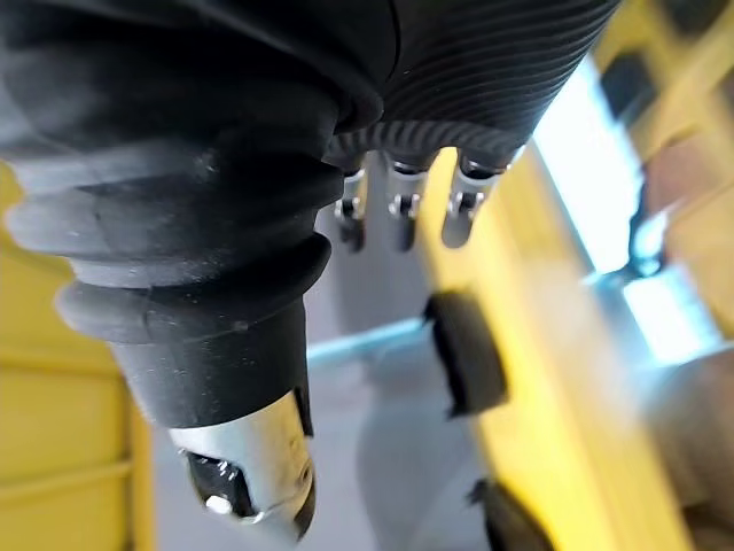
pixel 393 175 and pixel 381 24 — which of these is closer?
pixel 381 24

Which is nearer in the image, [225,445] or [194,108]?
[194,108]

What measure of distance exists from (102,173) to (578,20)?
0.089 meters

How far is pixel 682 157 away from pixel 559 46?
0.694 meters

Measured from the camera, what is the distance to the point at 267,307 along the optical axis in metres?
0.067

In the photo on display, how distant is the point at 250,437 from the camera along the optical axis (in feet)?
0.286

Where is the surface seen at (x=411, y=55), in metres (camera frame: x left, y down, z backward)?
(-0.010, -0.046, -0.068)

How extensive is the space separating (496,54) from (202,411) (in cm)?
10.1

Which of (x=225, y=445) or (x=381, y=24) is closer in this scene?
(x=381, y=24)

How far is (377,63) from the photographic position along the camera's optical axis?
0.065m

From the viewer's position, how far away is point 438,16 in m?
0.062

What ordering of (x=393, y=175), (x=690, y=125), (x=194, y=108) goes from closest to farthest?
(x=194, y=108) → (x=393, y=175) → (x=690, y=125)

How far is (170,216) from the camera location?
5.4 centimetres

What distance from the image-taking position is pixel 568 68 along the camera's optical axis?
0.081m

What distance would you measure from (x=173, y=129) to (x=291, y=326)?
1.82 inches

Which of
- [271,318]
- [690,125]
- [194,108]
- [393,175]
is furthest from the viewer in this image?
[690,125]

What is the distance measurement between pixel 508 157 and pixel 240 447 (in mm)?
114

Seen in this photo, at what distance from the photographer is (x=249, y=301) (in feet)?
0.214

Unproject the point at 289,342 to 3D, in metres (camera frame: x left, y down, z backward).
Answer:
(0.016, 0.013, -0.083)

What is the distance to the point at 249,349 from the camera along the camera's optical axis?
2.96 inches

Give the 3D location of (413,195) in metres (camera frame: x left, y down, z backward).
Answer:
(-0.026, -0.044, -0.164)

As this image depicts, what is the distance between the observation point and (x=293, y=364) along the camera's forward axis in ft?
0.289

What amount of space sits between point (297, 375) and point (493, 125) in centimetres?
8.4
